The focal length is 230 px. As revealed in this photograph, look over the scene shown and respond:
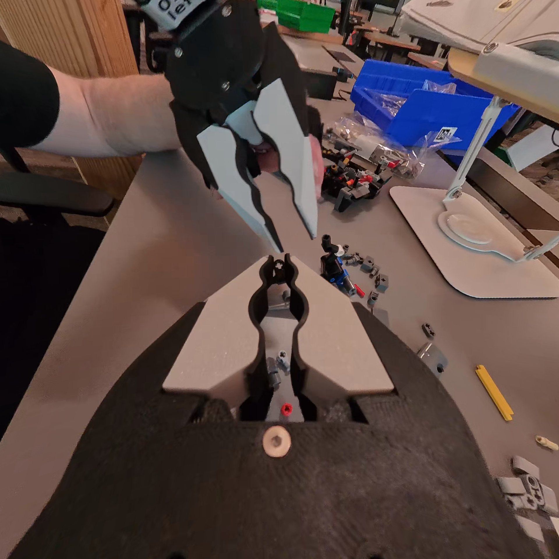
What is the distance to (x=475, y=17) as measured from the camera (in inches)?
10.82

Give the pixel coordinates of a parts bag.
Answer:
(378, 151)

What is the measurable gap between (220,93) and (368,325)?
0.568 ft

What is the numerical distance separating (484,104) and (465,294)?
463 mm

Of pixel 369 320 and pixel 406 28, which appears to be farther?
pixel 406 28

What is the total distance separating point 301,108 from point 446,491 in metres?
0.182

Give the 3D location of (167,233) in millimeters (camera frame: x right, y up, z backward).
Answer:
(-127, 53, -266)

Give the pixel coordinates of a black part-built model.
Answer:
[348,187]

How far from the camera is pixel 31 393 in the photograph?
0.158 metres

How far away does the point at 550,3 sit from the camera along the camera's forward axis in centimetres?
23.1

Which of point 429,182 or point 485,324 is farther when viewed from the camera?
point 429,182

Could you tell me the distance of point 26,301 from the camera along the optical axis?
0.960 ft

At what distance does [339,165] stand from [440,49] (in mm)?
5447

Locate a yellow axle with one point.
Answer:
(494, 393)

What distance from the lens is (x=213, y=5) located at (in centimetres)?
14.9

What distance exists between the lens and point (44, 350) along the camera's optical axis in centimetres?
28.3

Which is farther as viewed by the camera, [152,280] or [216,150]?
[152,280]

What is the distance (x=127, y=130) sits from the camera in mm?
314

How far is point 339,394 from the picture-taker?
0.211 feet

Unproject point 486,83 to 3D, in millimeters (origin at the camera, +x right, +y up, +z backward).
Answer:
(224, 212, -254)
